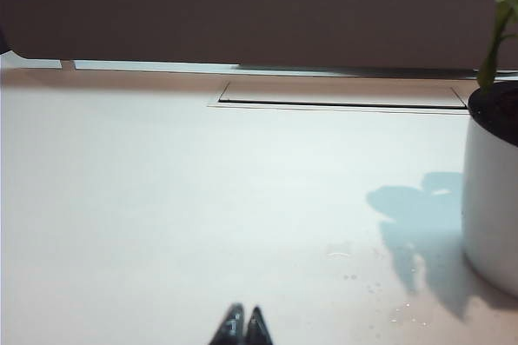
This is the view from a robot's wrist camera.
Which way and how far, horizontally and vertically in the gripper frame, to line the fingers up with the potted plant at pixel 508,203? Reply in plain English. Aligning the claw with the potted plant at pixel 508,203 in the end effector's frame takes 0.146 metres right and 0.061 metres down.
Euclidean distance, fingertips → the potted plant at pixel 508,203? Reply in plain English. The fingertips are 0.210 metres from the potted plant at pixel 508,203.
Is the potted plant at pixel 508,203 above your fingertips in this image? Yes.
